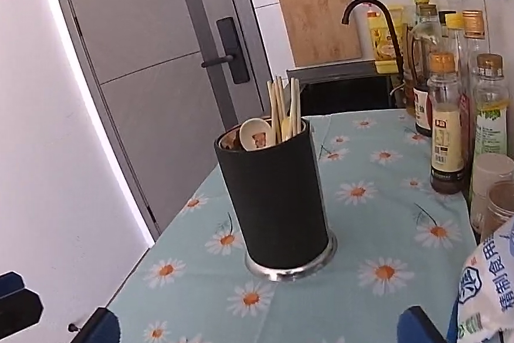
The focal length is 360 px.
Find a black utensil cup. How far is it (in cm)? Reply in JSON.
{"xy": [274, 186], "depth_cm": 36.4}
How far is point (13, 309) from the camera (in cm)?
14.5
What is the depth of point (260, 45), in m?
1.298
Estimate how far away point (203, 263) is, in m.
0.488
